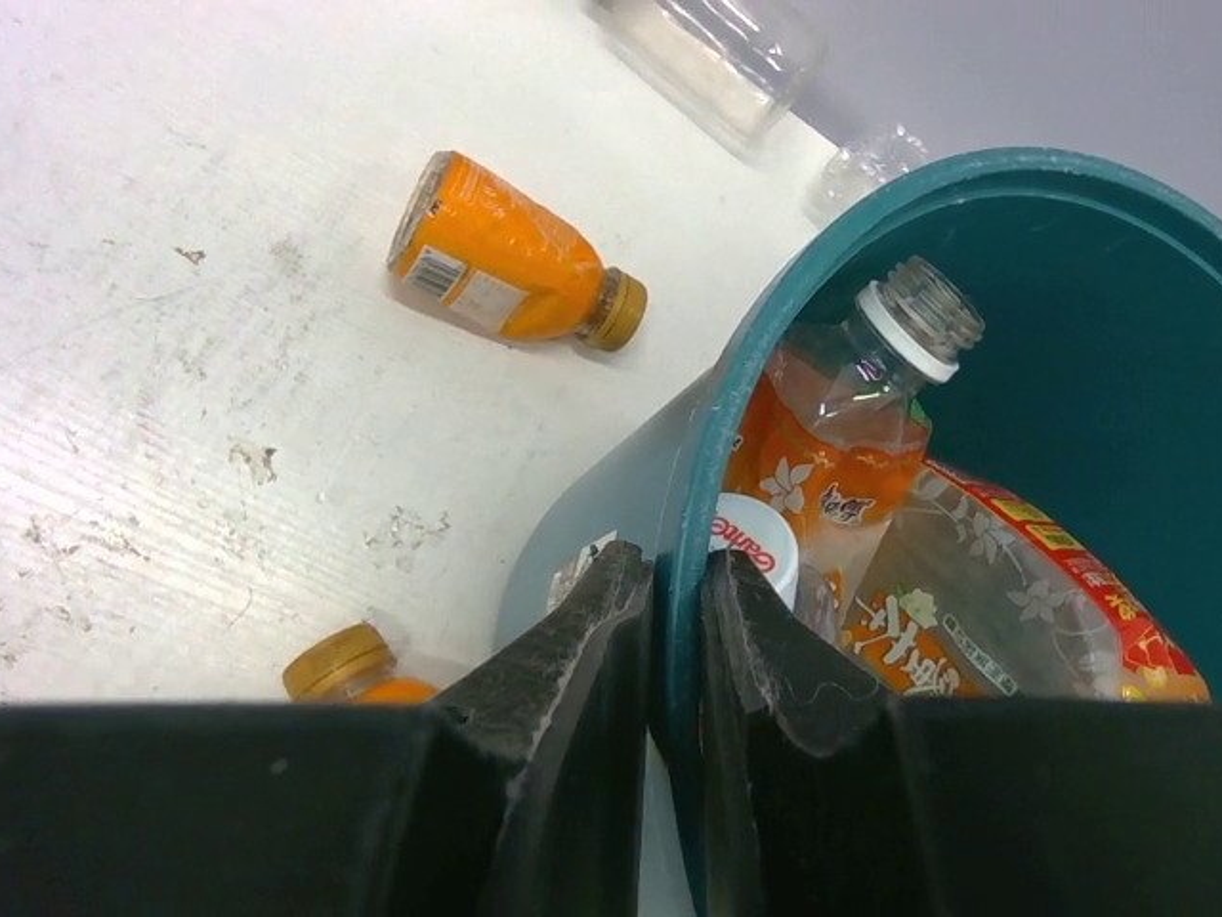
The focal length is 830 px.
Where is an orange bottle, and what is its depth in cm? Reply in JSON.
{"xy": [485, 249], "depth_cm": 36.1}
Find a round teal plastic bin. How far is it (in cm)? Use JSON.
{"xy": [1154, 400], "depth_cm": 28.5}
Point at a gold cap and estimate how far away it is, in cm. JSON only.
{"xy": [350, 654], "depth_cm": 32.1}
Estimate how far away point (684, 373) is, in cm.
45.9
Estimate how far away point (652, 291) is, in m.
0.46
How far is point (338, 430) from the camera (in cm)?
37.1
